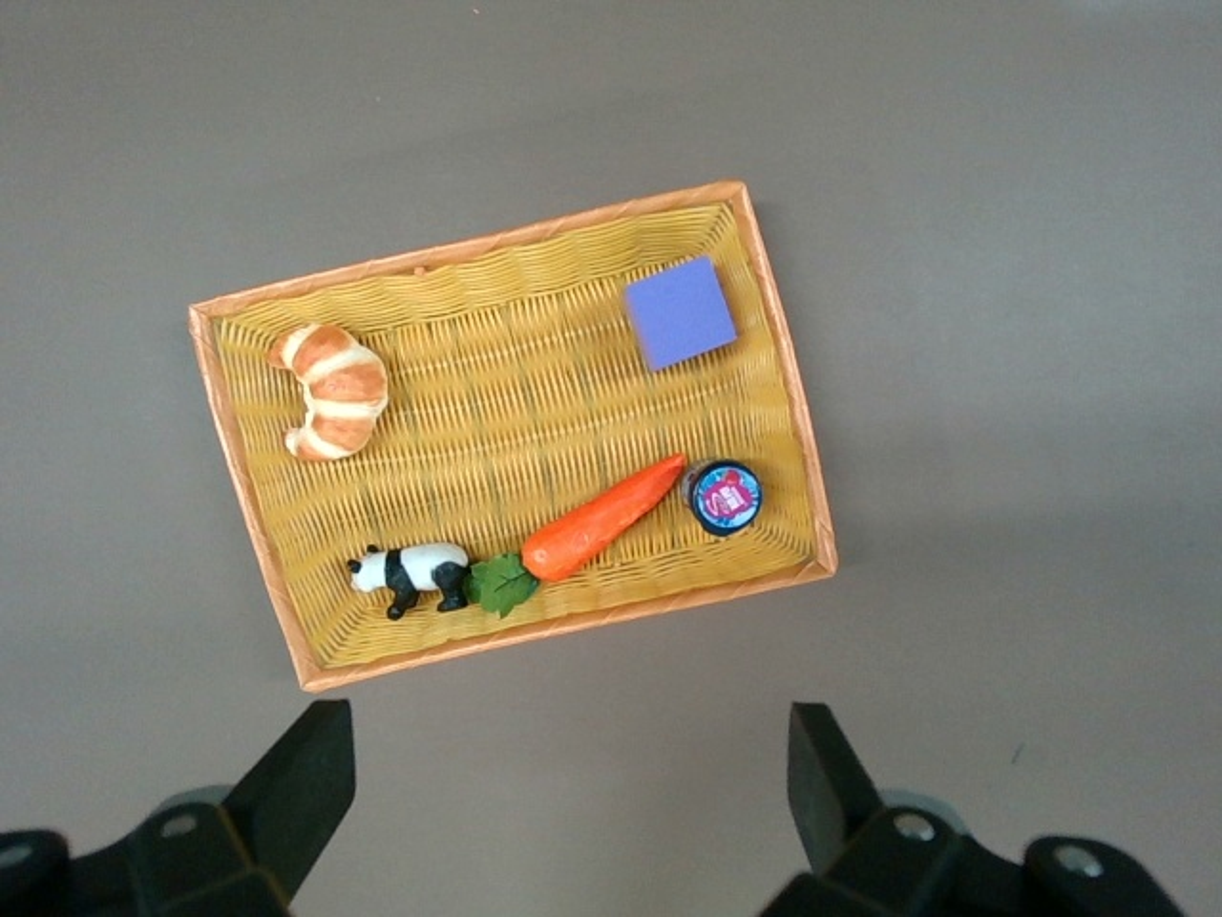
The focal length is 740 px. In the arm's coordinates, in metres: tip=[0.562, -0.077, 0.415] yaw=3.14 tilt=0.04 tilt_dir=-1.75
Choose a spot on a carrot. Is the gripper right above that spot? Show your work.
Carrot: pixel (566, 543)
Where the gripper would land: (600, 526)
Error right in the image ≈ -0.026 m
Error up in the image ≈ -0.012 m
Image right, in the arm's axes = (cos(yaw), sin(yaw)) = (cos(3.14), sin(3.14)) = (-1.000, 0.002)
Image up, in the arm's axes = (-sin(yaw), cos(yaw)) = (-0.002, -1.000)
Move = error right * image right + error up * image up = -0.026 * (-1.000, 0.002) + (-0.012) * (-0.002, -1.000) = (0.026, 0.012) m
Target = tip + move = (0.562, -0.077) + (0.026, 0.012) = (0.588, -0.065) m
Distance to move = sqrt(0.026^2 + 0.012^2) = 0.029 m
Lined up (within 0.02 m)? 0.029 >= 0.02, so no
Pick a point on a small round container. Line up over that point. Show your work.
Small round container: pixel (722, 491)
Where the gripper would land: (600, 526)
Error right in the image ≈ 0.082 m
Error up in the image ≈ 0.028 m
Image right, in the arm's axes = (cos(yaw), sin(yaw)) = (cos(3.14), sin(3.14)) = (-1.000, 0.002)
Image up, in the arm's axes = (-sin(yaw), cos(yaw)) = (-0.002, -1.000)
Move = error right * image right + error up * image up = 0.082 * (-1.000, 0.002) + 0.028 * (-0.002, -1.000) = (-0.082, -0.028) m
Target = tip + move = (0.562, -0.077) + (-0.082, -0.028) = (0.480, -0.105) m
Distance to move = sqrt((-0.082)^2 + (-0.028)^2) = 0.087 m
Lined up before moving (within 0.02 m)? 0.087 >= 0.02, so no
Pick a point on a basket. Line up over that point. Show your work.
Basket: pixel (527, 402)
Where the gripper would land: (600, 526)
Error right in the image ≈ -0.055 m
Error up in the image ≈ 0.093 m
Image right, in the arm's axes = (cos(yaw), sin(yaw)) = (cos(3.14), sin(3.14)) = (-1.000, 0.002)
Image up, in the arm's axes = (-sin(yaw), cos(yaw)) = (-0.002, -1.000)
Move = error right * image right + error up * image up = -0.055 * (-1.000, 0.002) + 0.093 * (-0.002, -1.000) = (0.055, -0.093) m
Target = tip + move = (0.562, -0.077) + (0.055, -0.093) = (0.617, -0.170) m
Distance to move = sqrt(0.055^2 + (-0.093)^2) = 0.108 m
Lined up before moving (within 0.02 m)? 0.108 >= 0.02, so no
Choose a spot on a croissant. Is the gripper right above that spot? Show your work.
Croissant: pixel (340, 373)
Where the gripper would land: (600, 526)
Error right in the image ≈ -0.180 m
Error up in the image ≈ 0.114 m
Image right, in the arm's axes = (cos(yaw), sin(yaw)) = (cos(3.14), sin(3.14)) = (-1.000, 0.002)
Image up, in the arm's axes = (-sin(yaw), cos(yaw)) = (-0.002, -1.000)
Move = error right * image right + error up * image up = -0.180 * (-1.000, 0.002) + 0.114 * (-0.002, -1.000) = (0.180, -0.114) m
Target = tip + move = (0.562, -0.077) + (0.180, -0.114) = (0.742, -0.191) m
Distance to move = sqrt(0.180^2 + (-0.114)^2) = 0.213 m
Lined up (within 0.02 m)? 0.213 >= 0.02, so no
